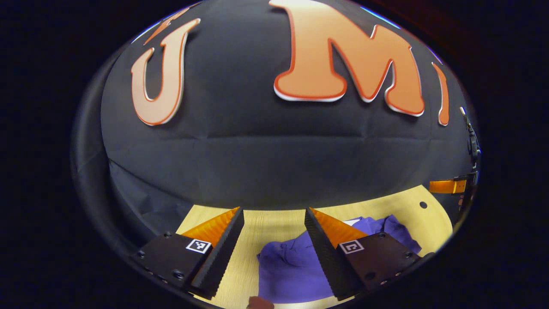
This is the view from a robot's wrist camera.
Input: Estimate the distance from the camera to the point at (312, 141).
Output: 25.4 centimetres
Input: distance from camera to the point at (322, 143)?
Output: 25.5 centimetres
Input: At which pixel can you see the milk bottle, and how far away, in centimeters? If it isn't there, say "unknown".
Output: unknown
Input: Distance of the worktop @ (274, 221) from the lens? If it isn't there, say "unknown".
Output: 41.0 centimetres
